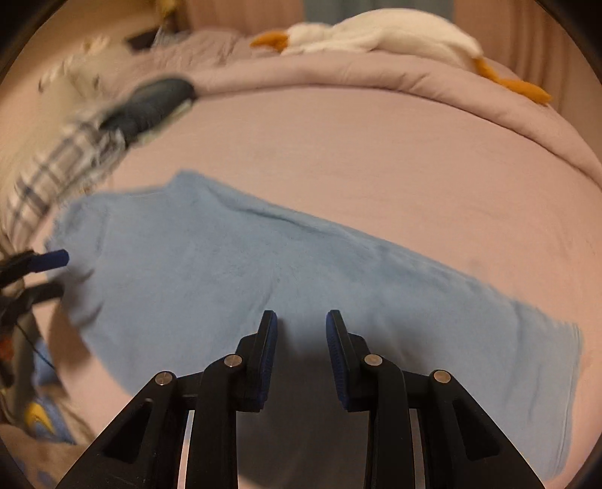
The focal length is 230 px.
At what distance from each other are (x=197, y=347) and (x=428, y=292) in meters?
0.139

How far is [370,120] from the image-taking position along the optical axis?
0.251m

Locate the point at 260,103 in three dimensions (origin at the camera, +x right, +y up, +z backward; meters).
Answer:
(-0.075, 0.279, -0.348)

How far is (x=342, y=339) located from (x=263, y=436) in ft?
0.223

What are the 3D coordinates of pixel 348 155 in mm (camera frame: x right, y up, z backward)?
(46, 100, -208)

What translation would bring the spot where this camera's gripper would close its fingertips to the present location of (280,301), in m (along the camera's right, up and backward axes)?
(-0.013, 0.010, -0.001)

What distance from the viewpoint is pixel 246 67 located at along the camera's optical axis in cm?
39.3

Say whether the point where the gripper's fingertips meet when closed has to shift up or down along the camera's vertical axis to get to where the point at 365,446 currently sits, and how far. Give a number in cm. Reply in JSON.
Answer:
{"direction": "down", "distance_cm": 5.6}

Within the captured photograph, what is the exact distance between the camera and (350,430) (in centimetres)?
8.7

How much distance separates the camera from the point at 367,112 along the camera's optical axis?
0.879 feet

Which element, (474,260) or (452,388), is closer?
(452,388)

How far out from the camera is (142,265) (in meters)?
0.162

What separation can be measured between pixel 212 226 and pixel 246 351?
11.7 cm

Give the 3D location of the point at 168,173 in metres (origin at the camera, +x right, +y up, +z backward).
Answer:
(-0.175, 0.109, -0.251)

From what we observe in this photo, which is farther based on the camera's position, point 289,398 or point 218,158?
point 218,158

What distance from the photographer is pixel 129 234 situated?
0.614 ft

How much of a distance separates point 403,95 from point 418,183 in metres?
0.270

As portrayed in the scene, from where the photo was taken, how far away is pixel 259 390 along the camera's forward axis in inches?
2.61

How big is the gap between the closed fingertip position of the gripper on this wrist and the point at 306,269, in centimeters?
3.1

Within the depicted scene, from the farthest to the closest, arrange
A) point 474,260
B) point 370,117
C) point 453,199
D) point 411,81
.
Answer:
point 411,81 > point 370,117 > point 453,199 > point 474,260

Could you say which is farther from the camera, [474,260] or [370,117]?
[370,117]

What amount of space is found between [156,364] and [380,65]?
1.775 ft

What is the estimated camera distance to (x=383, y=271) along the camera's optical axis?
0.428 ft

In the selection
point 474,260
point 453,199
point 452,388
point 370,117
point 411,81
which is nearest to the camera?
point 452,388

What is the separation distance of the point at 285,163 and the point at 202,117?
0.986 feet

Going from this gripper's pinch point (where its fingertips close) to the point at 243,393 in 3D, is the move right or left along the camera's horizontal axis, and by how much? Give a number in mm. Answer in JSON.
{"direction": "left", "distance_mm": 20}

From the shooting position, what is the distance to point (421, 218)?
150 millimetres
